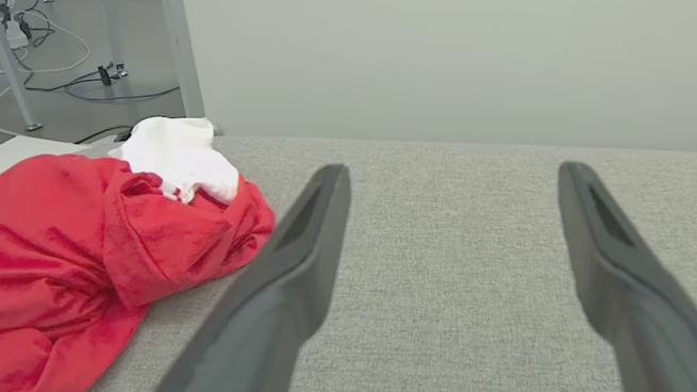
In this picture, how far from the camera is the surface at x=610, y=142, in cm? Estimated at 66.7cm.
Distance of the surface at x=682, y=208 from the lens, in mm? 351mm.
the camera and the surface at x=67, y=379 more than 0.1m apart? Yes.
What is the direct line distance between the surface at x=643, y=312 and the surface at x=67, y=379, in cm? ~26.5cm
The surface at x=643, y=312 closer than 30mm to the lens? No.
